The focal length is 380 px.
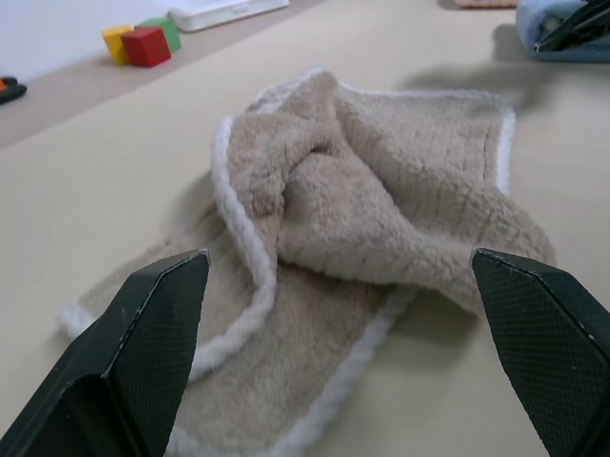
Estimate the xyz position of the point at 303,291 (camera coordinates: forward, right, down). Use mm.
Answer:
(156, -1, 26)

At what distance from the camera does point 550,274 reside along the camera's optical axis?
7.4cm

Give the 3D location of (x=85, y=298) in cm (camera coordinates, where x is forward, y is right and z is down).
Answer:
(17.7, -10.4, 3.3)

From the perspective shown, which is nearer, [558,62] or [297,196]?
[297,196]

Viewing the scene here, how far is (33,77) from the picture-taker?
0.507m

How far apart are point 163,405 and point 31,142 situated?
15.02 inches

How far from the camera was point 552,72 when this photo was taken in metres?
0.327

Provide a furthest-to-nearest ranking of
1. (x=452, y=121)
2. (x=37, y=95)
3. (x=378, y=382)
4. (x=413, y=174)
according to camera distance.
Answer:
(x=37, y=95) > (x=452, y=121) > (x=413, y=174) > (x=378, y=382)

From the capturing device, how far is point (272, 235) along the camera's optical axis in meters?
0.163

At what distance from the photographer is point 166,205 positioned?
23.3cm

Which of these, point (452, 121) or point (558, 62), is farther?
point (558, 62)

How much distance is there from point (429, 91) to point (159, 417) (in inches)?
12.46

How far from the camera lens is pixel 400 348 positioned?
139 mm

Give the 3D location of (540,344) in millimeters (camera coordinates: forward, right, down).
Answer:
(72, 46, 23)

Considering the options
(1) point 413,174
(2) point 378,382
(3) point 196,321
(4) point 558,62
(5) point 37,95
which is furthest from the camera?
(5) point 37,95

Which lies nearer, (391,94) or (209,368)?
(209,368)

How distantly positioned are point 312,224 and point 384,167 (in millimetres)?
55

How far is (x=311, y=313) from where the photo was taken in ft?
0.494

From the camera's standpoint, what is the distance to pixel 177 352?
78mm

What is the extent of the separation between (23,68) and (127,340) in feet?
1.975

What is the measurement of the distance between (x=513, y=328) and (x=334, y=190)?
0.313 feet

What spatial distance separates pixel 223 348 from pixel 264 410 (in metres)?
0.029

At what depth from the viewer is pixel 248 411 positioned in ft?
0.411
